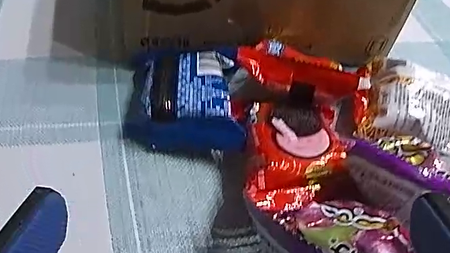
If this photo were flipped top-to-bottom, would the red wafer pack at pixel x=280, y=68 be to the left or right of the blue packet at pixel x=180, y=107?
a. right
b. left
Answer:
a.
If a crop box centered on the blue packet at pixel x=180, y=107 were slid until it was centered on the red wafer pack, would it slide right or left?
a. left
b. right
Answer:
b.
